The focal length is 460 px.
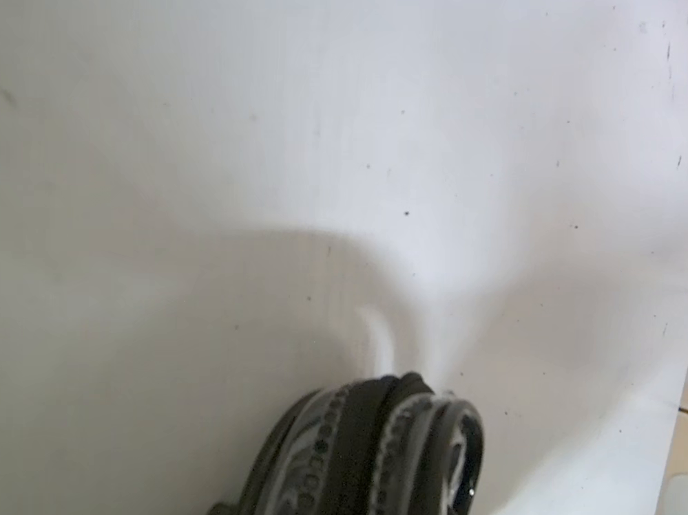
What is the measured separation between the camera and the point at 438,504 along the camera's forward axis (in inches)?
2.96

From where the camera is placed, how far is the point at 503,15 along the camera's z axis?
13.2 cm

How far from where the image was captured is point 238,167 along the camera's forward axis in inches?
3.14

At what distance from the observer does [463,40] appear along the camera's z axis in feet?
0.39

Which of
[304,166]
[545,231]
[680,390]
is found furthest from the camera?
[680,390]

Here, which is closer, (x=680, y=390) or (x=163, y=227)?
(x=163, y=227)

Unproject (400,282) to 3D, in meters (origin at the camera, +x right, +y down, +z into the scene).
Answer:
(0.014, 0.006, 0.118)

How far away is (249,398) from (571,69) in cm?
15.7

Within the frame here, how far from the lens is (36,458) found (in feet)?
0.22

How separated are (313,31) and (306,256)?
0.131 ft

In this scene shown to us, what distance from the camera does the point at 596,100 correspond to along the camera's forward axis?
19.3 centimetres

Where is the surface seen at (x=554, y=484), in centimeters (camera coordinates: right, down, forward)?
(11.2, 11.4, 24.9)

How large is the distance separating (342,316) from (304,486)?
1.48 inches

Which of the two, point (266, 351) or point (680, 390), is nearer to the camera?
point (266, 351)

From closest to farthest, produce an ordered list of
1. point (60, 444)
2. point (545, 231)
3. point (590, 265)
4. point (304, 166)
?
point (60, 444) < point (304, 166) < point (545, 231) < point (590, 265)

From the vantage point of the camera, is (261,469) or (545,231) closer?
(261,469)

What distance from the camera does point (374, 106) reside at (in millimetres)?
100

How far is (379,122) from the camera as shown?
102 millimetres

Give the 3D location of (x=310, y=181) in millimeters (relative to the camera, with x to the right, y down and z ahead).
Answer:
(-7, -14, 92)

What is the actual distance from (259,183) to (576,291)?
184 millimetres

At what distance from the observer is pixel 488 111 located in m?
0.13

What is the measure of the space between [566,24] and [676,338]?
0.38 metres

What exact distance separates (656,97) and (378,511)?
0.27 m
